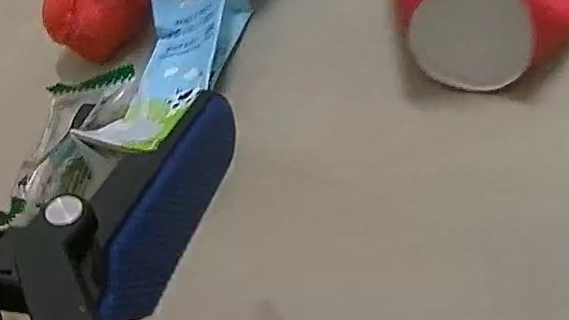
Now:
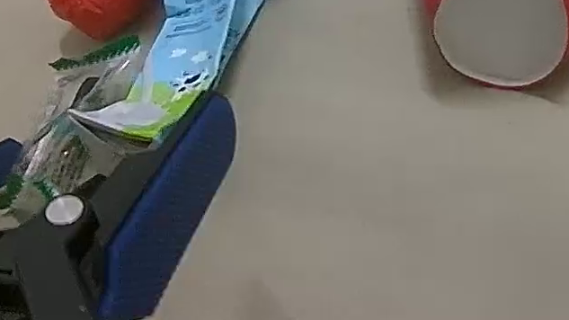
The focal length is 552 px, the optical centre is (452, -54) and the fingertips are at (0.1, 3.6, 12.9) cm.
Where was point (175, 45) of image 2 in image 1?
[168, 64]
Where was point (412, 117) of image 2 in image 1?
[393, 125]
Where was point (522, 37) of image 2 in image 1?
[492, 44]
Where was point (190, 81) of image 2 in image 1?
[183, 97]
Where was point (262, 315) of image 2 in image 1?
out of view
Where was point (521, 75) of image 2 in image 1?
[492, 79]
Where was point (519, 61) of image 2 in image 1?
[489, 66]
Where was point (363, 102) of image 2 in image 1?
[347, 111]
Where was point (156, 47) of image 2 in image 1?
[150, 67]
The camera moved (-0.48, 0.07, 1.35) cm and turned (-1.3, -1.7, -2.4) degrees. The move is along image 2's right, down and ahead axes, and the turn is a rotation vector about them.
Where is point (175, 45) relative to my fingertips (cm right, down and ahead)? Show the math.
In image 1: (168, 64)
Lens distortion: too large to triangulate
Estimated depth ≈ 20.7 cm
Right of the camera ≈ -11.6 cm
Down from the camera ≈ 4.2 cm
Offset = (right, down, depth) - fingertips = (-11.6, 4.2, 20.7) - (0.1, 3.6, 12.9) = (-11.7, 0.6, 7.8) cm
Would the fingertips close on that exact spot? no
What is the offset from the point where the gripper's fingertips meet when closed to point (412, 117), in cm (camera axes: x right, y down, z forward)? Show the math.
In image 1: (393, 125)
Lens distortion: too large to triangulate
Estimated depth ≈ 18.9 cm
Right of the camera ≈ -1.4 cm
Down from the camera ≈ 6.1 cm
Offset = (right, down, depth) - fingertips = (-1.4, 6.1, 18.9) - (0.1, 3.6, 12.9) = (-1.5, 2.5, 6.0) cm
Would the fingertips close on that exact spot? no
